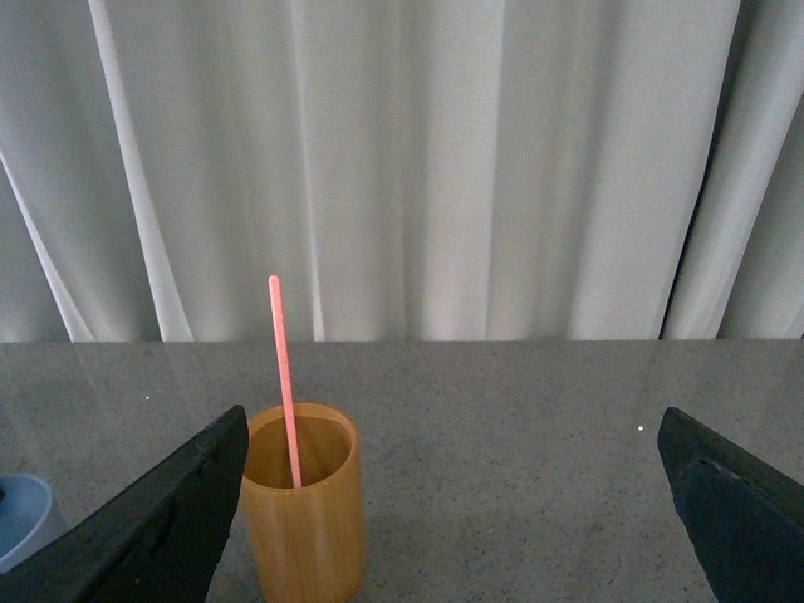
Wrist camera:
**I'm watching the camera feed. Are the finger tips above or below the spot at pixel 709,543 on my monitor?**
above

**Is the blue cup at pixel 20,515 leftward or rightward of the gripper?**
left

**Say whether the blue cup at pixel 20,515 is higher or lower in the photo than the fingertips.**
lower

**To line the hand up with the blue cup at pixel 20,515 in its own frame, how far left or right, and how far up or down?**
left 26.7 cm, down 22.0 cm

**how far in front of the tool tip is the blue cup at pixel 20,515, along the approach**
14.3 cm

